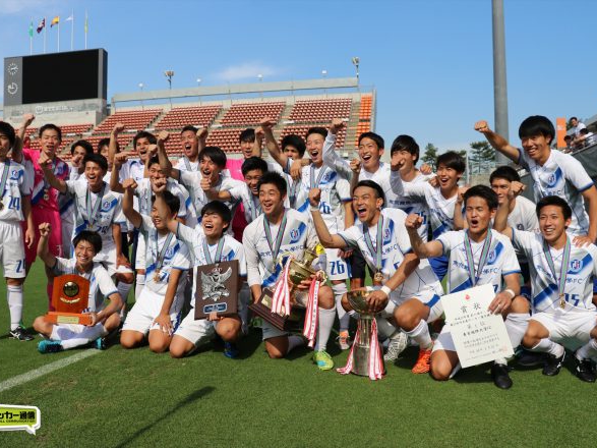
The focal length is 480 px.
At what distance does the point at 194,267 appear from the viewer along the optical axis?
4600mm

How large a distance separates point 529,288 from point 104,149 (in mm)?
5606

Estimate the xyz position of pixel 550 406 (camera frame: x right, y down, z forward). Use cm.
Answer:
(157, 113, 303)

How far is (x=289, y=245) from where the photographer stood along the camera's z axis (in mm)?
4323

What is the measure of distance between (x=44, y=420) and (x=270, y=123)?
3449 millimetres

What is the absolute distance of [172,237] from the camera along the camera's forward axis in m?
4.77

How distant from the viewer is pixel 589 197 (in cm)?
402

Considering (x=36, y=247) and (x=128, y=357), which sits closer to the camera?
(x=128, y=357)

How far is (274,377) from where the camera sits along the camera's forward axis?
142 inches

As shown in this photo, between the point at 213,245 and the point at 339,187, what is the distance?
4.83ft

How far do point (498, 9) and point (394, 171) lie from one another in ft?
14.5

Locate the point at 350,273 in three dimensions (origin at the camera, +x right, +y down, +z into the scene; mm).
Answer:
(525, 500, 4909)

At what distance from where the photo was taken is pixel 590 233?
3.96 metres

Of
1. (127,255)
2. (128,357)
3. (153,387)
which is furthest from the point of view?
(127,255)

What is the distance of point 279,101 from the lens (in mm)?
33981

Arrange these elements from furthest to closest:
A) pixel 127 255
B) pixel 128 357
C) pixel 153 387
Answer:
pixel 127 255
pixel 128 357
pixel 153 387

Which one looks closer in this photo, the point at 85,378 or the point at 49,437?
the point at 49,437

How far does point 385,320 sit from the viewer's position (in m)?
4.05

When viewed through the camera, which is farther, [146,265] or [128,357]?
[146,265]

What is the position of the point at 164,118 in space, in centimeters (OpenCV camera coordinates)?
(-957, -750, 3424)

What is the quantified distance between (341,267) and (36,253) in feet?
10.9

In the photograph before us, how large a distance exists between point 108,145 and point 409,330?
15.9 feet

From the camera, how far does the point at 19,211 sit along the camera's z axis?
4.83 meters
